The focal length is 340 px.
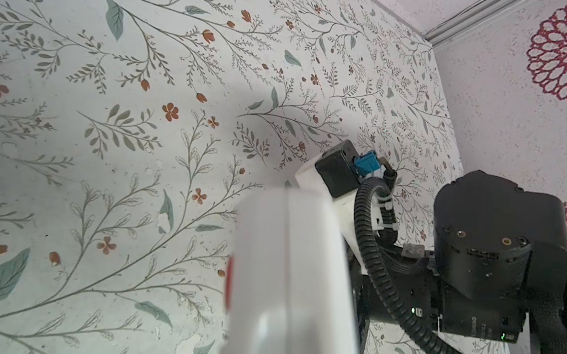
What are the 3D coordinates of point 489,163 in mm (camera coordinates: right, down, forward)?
(493, -33, 807)

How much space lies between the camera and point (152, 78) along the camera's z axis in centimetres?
31.7

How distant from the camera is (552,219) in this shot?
0.617ft

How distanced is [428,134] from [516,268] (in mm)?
555

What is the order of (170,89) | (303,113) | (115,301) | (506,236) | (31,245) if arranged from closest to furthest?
(506,236) → (31,245) → (115,301) → (170,89) → (303,113)

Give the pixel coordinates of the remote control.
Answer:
(292,276)

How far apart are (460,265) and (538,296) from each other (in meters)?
0.06

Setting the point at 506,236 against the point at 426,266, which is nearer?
the point at 506,236

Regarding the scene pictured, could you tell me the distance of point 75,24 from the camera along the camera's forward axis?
0.921ft

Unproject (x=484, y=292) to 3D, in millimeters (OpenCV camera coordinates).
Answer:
(124, 66, 212)

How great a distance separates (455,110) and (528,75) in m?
0.17

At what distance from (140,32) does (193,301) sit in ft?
0.77

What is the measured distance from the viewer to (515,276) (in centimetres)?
20.0

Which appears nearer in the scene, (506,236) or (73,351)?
(506,236)

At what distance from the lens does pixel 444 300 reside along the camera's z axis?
0.808ft

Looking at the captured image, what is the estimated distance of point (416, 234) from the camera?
57.4 cm

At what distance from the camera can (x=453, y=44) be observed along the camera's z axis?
0.88 metres

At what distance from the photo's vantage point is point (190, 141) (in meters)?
0.33
